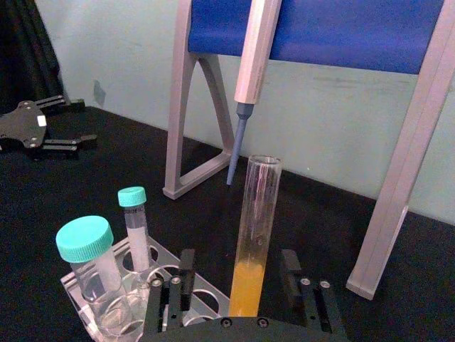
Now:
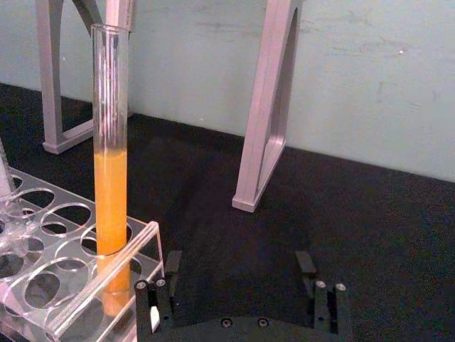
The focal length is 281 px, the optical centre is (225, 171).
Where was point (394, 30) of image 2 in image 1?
out of view
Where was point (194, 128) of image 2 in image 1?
[301, 178]
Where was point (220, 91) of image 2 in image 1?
[333, 145]
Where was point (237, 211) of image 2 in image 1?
[351, 294]
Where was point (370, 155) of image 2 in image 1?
out of view
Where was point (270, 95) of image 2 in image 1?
[408, 182]
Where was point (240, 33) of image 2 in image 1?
[364, 90]
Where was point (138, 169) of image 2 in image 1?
hidden
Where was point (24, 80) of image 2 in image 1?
[149, 118]
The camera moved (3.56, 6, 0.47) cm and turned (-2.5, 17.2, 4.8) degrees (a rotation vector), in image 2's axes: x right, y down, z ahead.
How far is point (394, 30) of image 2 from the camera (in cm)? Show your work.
Same point in image 1: out of view, so can't triangulate
Depth ≈ 32.5 cm
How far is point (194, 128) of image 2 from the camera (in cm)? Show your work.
Same point in image 1: (301, 178)
Lens distortion: small
With the camera's turn undone = (301, 178) rotated by (2.5, -17.2, -4.8) degrees = (215, 163)
Disparity in y = 163 − 128 = 35 px
Pixels from centre = 163 − 171 = -8 px
Depth = (focal length × move down − pixels from centre × move ahead) ÷ disparity = (281 × 6 − (-8) × 0.47) ÷ 35 = (1686 − (-3.76)) ÷ 35 = 1689.76 ÷ 35 = 48.3 cm
